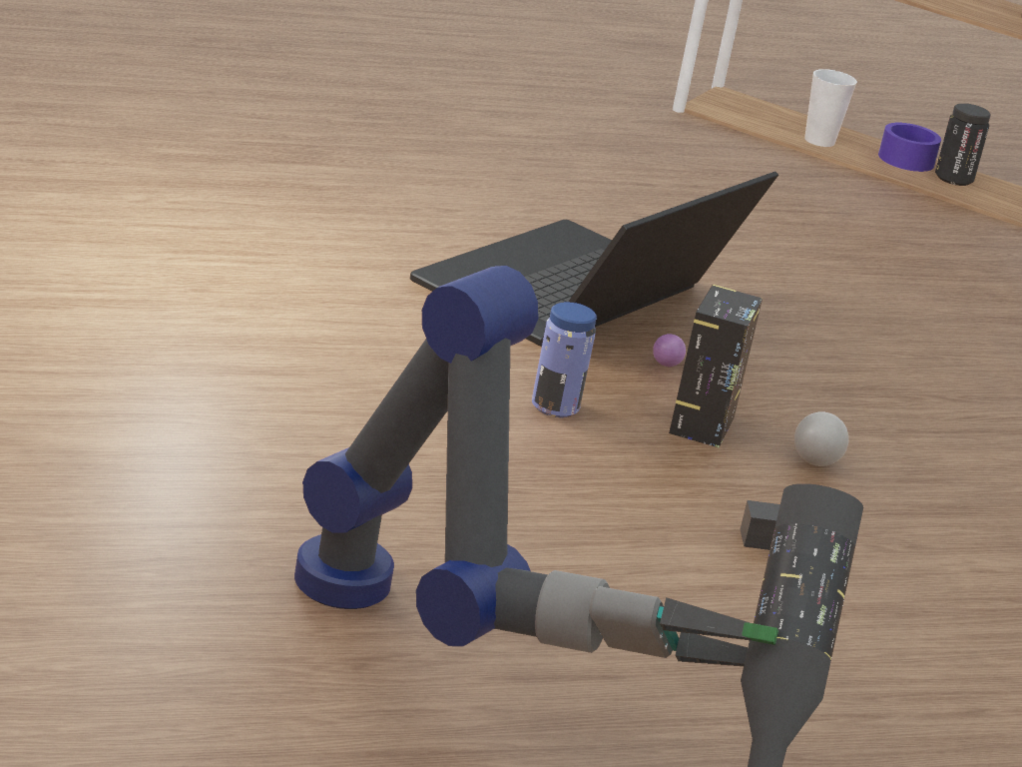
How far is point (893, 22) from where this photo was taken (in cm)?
463.5

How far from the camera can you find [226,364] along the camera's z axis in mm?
2860

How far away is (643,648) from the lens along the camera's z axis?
2.187 metres

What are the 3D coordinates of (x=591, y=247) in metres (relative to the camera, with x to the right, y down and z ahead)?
(0.115, -0.195, 3.343)

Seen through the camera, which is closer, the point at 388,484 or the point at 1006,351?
the point at 388,484

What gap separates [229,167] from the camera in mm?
3412

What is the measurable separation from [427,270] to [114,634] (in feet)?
3.270

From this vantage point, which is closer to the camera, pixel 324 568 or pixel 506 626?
pixel 506 626

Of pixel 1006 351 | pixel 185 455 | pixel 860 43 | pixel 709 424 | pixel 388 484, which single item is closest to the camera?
pixel 388 484

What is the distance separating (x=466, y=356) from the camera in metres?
2.211

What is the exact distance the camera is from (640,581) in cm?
256.6

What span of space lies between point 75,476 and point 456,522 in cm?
56.1

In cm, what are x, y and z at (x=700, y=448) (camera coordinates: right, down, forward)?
(23.2, 8.0, 287.1)

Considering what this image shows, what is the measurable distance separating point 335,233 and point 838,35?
5.176 feet

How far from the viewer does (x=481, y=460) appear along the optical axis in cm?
219.9

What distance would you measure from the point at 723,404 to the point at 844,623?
393 millimetres

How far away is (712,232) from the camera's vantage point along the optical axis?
124.62 inches
